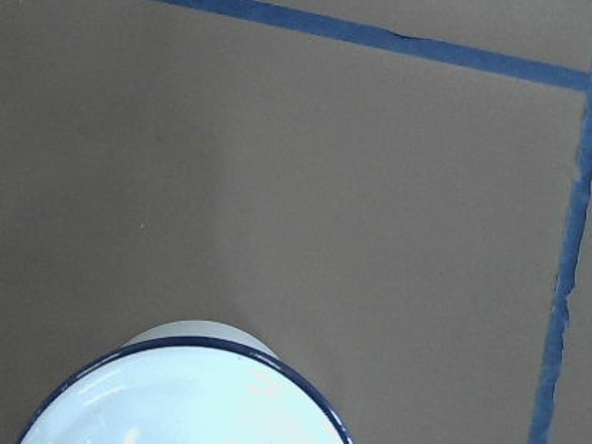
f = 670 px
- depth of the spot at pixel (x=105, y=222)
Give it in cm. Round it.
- Its depth is about 29 cm.
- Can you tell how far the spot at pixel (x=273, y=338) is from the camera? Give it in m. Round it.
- Looks like 0.30 m.
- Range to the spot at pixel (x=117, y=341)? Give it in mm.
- 291 mm or so.
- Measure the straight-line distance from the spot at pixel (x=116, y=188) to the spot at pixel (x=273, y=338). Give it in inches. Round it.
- 4 in or so.
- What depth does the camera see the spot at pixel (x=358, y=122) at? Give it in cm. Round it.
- Close to 31 cm.
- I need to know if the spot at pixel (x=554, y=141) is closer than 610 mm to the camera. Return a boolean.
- true
